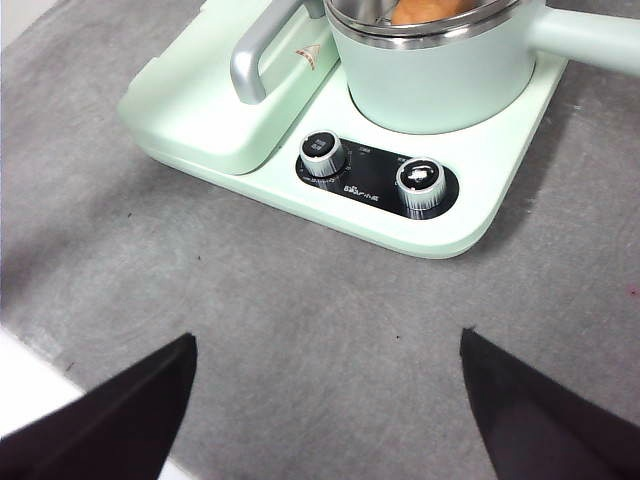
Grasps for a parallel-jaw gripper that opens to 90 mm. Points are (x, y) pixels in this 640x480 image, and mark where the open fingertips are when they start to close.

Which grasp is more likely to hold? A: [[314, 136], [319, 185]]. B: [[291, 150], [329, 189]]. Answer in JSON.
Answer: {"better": "A", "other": "slips"}

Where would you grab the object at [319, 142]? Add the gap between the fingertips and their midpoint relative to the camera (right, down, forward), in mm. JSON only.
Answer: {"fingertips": [[297, 151], [354, 164]], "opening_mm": 53, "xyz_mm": [-2, -65, 362]}

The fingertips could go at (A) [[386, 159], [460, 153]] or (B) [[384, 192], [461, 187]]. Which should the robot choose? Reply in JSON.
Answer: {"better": "B", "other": "misses"}

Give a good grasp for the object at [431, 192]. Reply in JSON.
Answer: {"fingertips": [[384, 193], [460, 181]]}

